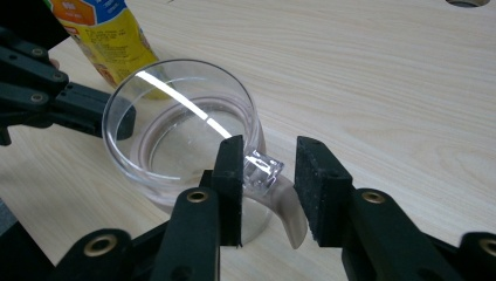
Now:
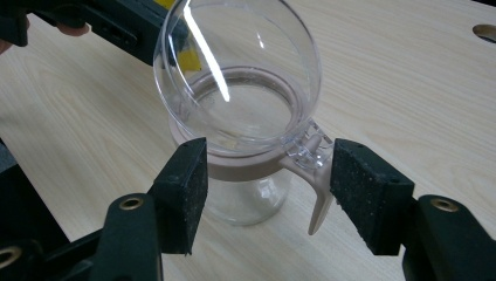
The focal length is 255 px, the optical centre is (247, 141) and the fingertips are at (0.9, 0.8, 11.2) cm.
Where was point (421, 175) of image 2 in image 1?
[406, 162]
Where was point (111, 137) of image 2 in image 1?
[101, 180]
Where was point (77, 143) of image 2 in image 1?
[70, 191]
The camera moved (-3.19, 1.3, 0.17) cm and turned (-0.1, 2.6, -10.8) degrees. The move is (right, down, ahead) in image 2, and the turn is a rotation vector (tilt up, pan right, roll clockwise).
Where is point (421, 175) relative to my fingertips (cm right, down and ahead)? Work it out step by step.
In image 1: (406, 162)
Lens distortion: small
Without the rotation = (406, 162) rotated by (0.1, -2.6, 10.8) degrees = (384, 189)
Disparity in x = 384 − 421 = -37 px
Pixels from centre = 384 − 247 = 137 px
Depth = (focal length × move right − pixels from centre × move ahead) / disparity = (255 × (-3.19) − 137 × 0.17) / (-37) = (-813.45 − 23.29) / (-37) = -836.74 / (-37) = 22.6 cm
Right of the camera ≈ 15.7 cm
Down from the camera ≈ 3.0 cm
From the fingertips = (right, down, depth) − fingertips = (15.7, 3.0, 22.6) − (0.9, 0.8, 11.2) = (14.8, 2.2, 11.4) cm
Between the fingers? no
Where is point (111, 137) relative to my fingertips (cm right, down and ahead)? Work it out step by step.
In image 1: (101, 180)
Lens distortion: small
Without the rotation = (101, 180) rotated by (0.1, -2.6, 10.8) degrees = (80, 151)
Disparity in x = 80 − 111 = -31 px
Pixels from centre = 80 − 247 = -167 px
Depth = (focal length × move right − pixels from centre × move ahead) / disparity = (255 × (-3.19) − (-167) × 0.17) / (-31) = (-813.45 − (-28.39)) / (-31) = -785.06 / (-31) = 25.3 cm
Right of the camera = (x − centre x) × depth / focal length = (111 − 247) × 25.3 / 255 = -13.5 cm
Down from the camera = (y − centre y) × depth / focal length = (137 − 141) × 25.3 / 255 = -0.4 cm
From the fingertips = (right, down, depth) − fingertips = (-13.5, -0.4, 25.3) − (0.9, 0.8, 11.2) = (-14.4, -1.2, 14.1) cm
Between the fingers? no
